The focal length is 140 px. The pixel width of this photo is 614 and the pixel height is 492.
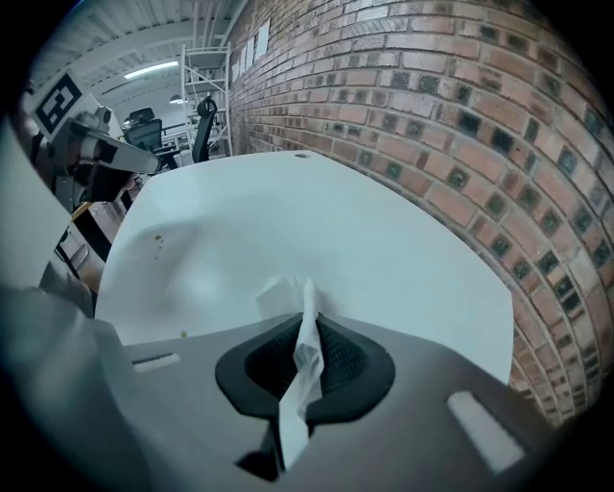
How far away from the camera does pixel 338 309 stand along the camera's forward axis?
0.12 metres

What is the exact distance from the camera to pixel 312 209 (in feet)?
0.75

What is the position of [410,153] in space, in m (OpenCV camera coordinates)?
(0.252, -0.219, 0.283)

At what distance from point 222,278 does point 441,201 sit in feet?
1.45

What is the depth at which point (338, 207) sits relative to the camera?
0.24 meters

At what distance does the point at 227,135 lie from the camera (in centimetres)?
167.4

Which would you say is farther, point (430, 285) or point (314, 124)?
point (314, 124)

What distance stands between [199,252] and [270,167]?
0.29 m

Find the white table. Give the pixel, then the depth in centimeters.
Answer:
(289, 206), 22.6 centimeters

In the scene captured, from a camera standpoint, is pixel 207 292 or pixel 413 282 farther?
pixel 413 282

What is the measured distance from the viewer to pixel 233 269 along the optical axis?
13.5cm

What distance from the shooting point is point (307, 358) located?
94mm

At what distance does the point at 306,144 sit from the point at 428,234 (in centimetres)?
59.8

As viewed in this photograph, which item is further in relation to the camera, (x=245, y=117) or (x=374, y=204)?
(x=245, y=117)

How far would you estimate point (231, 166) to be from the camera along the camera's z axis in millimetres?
341

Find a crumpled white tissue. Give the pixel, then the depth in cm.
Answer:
(280, 294), 12.3 cm

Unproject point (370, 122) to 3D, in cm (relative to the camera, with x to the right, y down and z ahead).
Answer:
(17.7, -34.0, 32.6)

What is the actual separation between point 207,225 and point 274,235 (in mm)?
98

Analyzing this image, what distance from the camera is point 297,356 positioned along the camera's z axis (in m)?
0.09
